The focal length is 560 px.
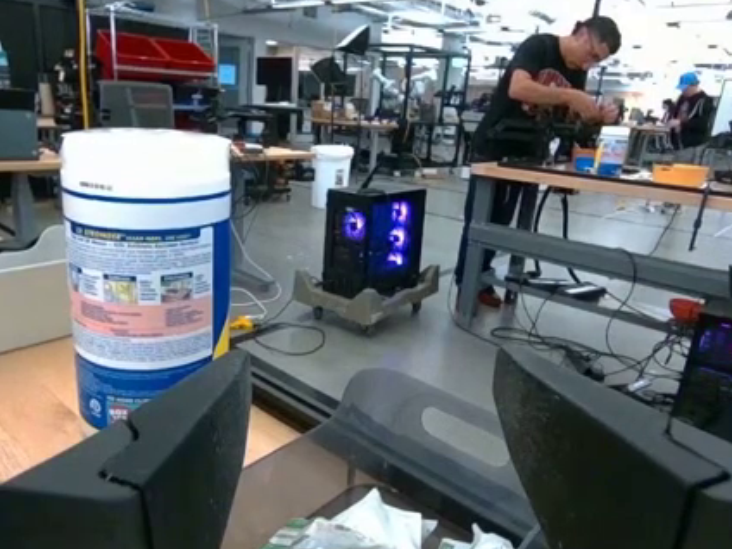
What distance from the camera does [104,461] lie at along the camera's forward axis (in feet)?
0.199

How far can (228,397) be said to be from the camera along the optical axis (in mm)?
87

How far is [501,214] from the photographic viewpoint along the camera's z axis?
252.6 cm

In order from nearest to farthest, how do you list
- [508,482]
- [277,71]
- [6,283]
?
[508,482] < [6,283] < [277,71]

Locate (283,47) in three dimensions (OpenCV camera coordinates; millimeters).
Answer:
(-739, -2024, 4970)

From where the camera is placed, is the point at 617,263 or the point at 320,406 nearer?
the point at 320,406

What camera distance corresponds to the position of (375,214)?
2170 mm

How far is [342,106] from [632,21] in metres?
2.466

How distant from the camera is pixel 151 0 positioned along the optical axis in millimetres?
4745

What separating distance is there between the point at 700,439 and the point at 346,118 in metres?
4.918

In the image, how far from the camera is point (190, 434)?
0.070 meters

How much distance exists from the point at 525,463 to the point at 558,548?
1.3 centimetres

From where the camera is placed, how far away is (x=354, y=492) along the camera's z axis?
0.371 m

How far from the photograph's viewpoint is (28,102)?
7.826 ft

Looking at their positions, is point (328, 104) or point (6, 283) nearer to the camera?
point (6, 283)

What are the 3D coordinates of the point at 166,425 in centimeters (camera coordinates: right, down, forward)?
(-2.6, 2.0, 7.1)

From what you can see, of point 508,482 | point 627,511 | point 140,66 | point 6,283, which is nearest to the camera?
point 627,511

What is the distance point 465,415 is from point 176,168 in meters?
0.226

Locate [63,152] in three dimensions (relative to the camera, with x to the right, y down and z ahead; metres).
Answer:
(-0.190, -0.076, 0.336)

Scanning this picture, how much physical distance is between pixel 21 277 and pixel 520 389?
51.2 cm

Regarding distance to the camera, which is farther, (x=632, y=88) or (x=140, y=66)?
(x=632, y=88)

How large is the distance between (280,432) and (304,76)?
15.927 ft

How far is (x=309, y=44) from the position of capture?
4.995 meters
